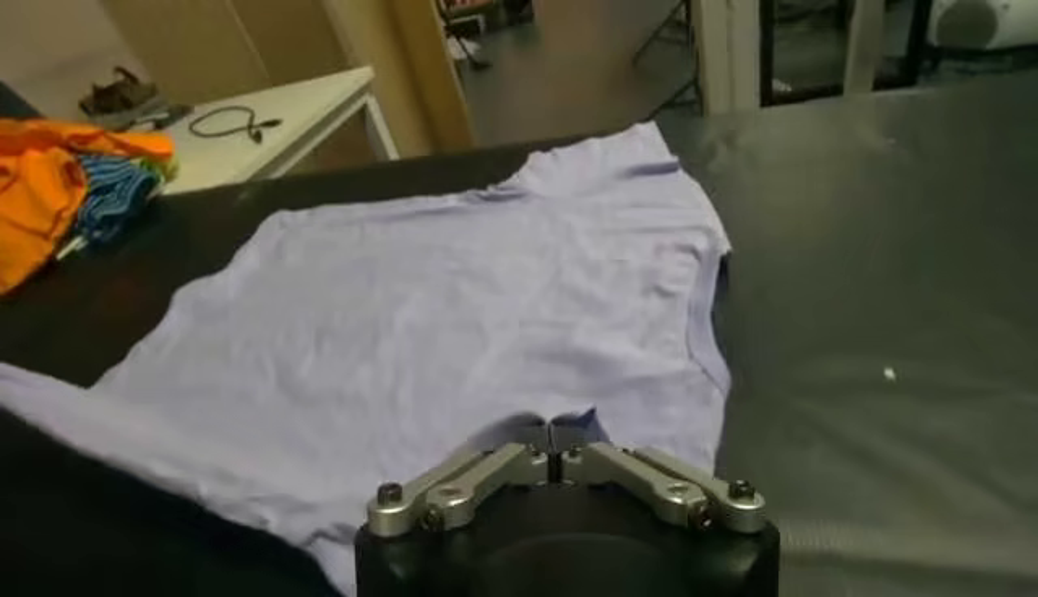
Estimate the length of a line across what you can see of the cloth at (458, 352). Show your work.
Actual size ≈ 43.3 cm
Endpoints: (119, 466), (718, 266)
Apparent size = √((718 − 119)² + (466 − 266)²) = 632 px
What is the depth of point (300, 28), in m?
2.01
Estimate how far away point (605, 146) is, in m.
0.61
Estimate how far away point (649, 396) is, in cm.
33.0
